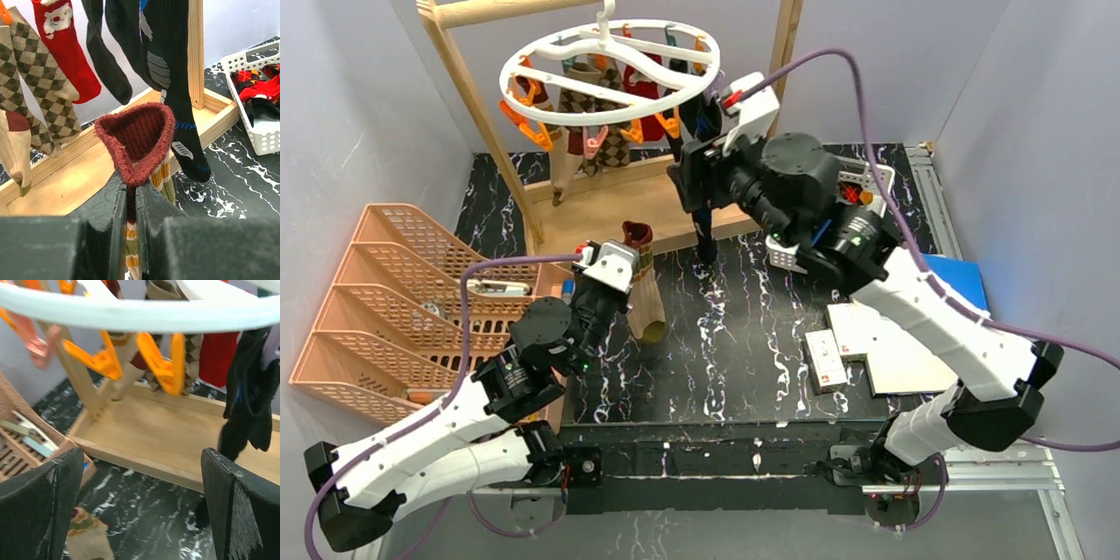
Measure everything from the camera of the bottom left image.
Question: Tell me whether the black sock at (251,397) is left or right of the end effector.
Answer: Right.

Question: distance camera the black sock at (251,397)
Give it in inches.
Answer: 11.3 inches.

